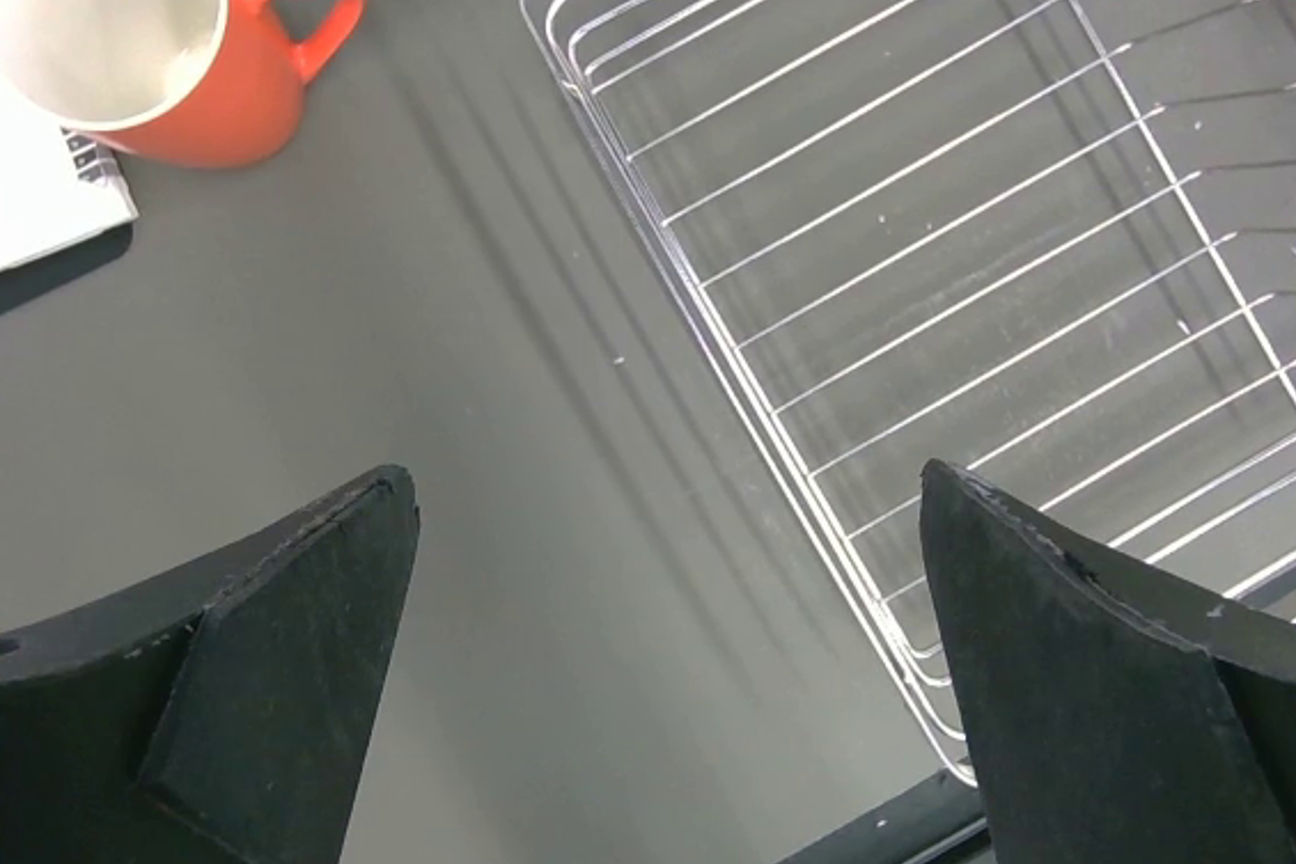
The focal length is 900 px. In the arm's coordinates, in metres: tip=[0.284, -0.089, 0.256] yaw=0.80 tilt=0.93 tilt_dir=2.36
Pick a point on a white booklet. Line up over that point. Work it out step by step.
White booklet: pixel (8, 195)
Where the gripper would land: (660, 445)
Gap right in the picture ≈ -0.274 m
Gap up in the picture ≈ 0.104 m
Picture right, in the arm's axes = (cos(yaw), sin(yaw)) = (cos(0.80), sin(0.80)) = (0.697, 0.717)
Picture up, in the arm's axes = (-sin(yaw), cos(yaw)) = (-0.717, 0.697)
Move = gap right × picture right + gap up × picture up = -0.274 × (0.697, 0.717) + 0.104 × (-0.717, 0.697) = (-0.266, -0.124) m
New position = tip + move = (0.284, -0.089) + (-0.266, -0.124) = (0.018, -0.213) m
Length of the move = √((-0.266)² + (-0.124)²) = 0.293 m
Lined up before moving (within 0.02 m)? 0.293 ≥ 0.02, so no
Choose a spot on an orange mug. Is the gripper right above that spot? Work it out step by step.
Orange mug: pixel (125, 24)
Where the gripper would land: (660, 445)
Gap right in the picture ≈ -0.209 m
Gap up in the picture ≈ 0.165 m
Picture right, in the arm's axes = (cos(yaw), sin(yaw)) = (cos(0.80), sin(0.80)) = (0.697, 0.717)
Picture up, in the arm's axes = (-sin(yaw), cos(yaw)) = (-0.717, 0.697)
Move = gap right × picture right + gap up × picture up = -0.209 × (0.697, 0.717) + 0.165 × (-0.717, 0.697) = (-0.264, -0.035) m
New position = tip + move = (0.284, -0.089) + (-0.264, -0.035) = (0.020, -0.124) m
Length of the move = √((-0.264)² + (-0.035)²) = 0.266 m
Lined up (within 0.02 m)? 0.266 ≥ 0.02, so no
